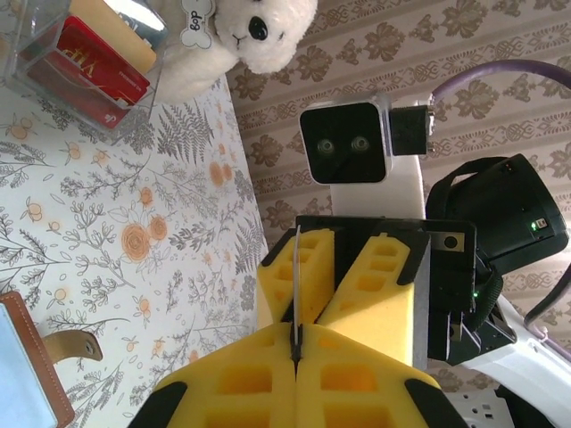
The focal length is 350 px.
Input: How far away from the viewer does pixel [138, 27] sit (centimeters)?
Output: 33.2cm.
Input: At which pixel can you see the plush dog, and how far away, in centimeters?
Output: [242, 31], 35.0cm
Input: What is the depth value of pixel [369, 358] (centimeters)?
Output: 7.1cm.
